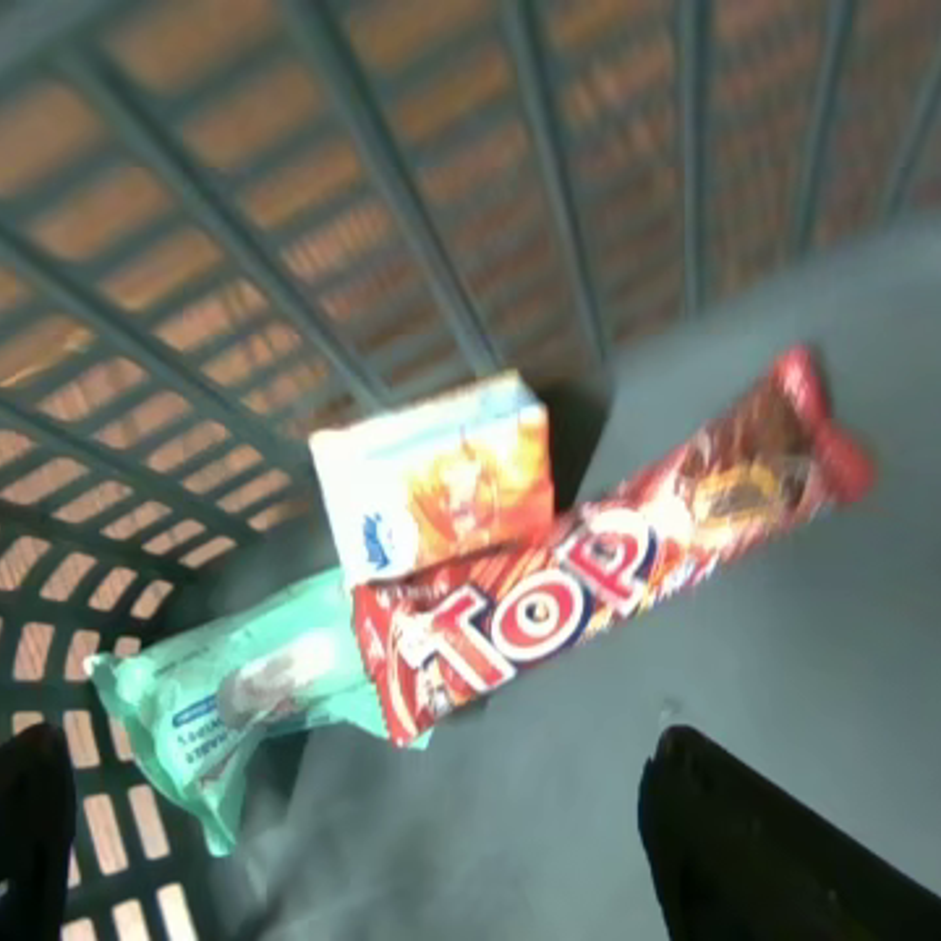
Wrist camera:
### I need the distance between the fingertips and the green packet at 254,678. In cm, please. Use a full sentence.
The separation between the fingertips and the green packet at 254,678 measures 19.8 cm.

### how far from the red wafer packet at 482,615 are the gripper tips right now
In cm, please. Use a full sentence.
The red wafer packet at 482,615 lies roughly 17.6 cm from the fingertips.

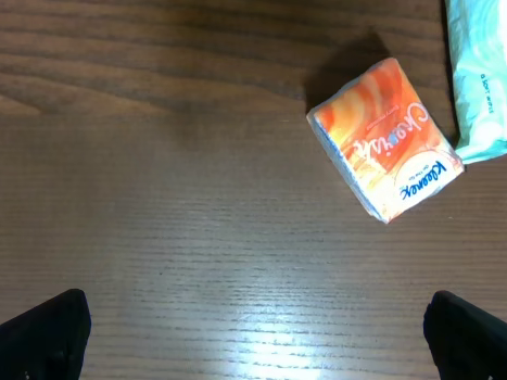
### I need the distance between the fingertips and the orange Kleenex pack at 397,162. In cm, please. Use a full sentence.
The separation between the fingertips and the orange Kleenex pack at 397,162 measures 12.2 cm.

